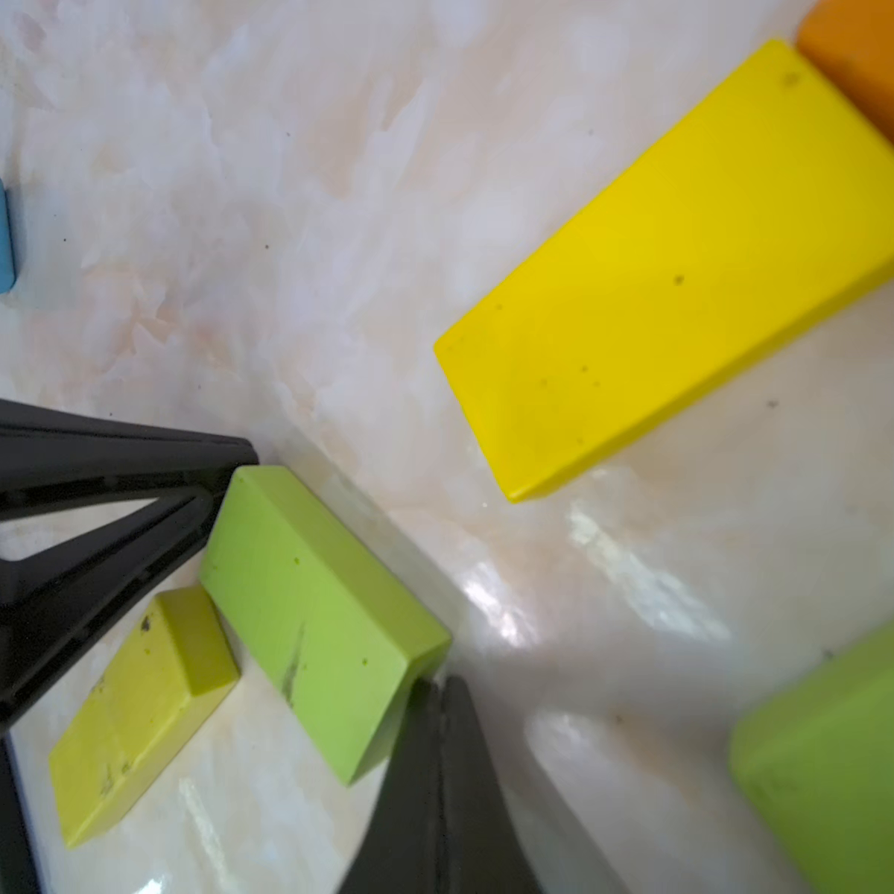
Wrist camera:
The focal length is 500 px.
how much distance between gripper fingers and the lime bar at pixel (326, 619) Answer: around 3.0 cm
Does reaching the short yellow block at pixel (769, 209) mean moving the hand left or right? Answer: right
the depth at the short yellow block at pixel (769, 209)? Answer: around 6.2 cm
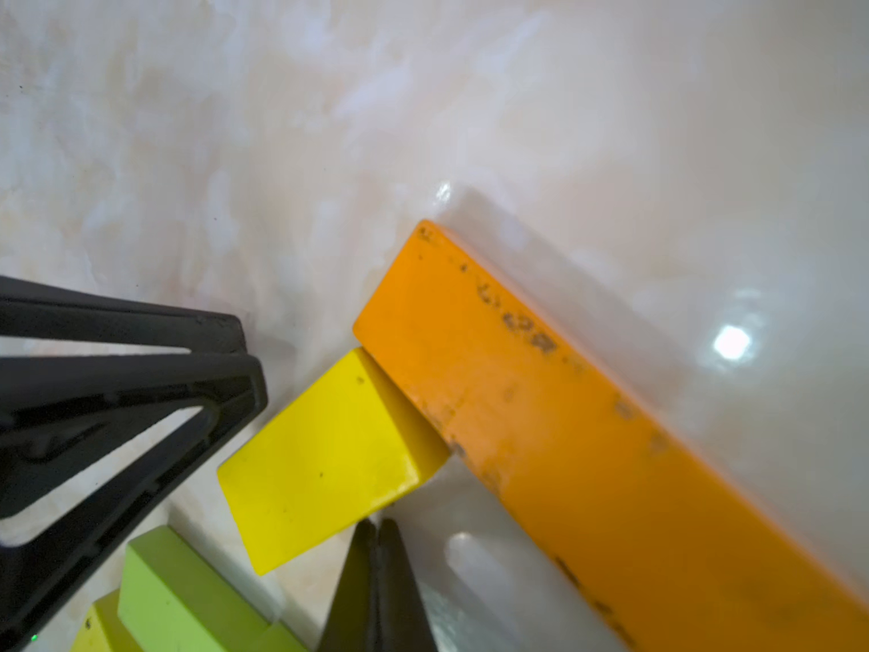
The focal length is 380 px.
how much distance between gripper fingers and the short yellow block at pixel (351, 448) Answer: around 3.1 cm
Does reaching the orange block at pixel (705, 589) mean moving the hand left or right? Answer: right
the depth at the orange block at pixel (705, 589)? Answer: around 5.5 cm
